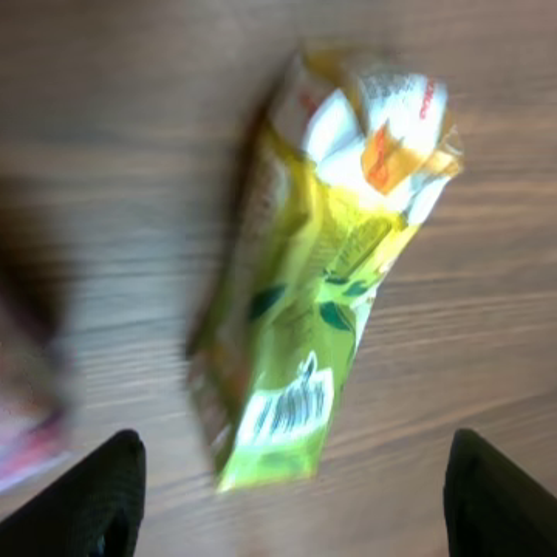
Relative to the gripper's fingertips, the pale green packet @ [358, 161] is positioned 1.8 cm to the right, 4.4 cm up and 5.2 cm forward.
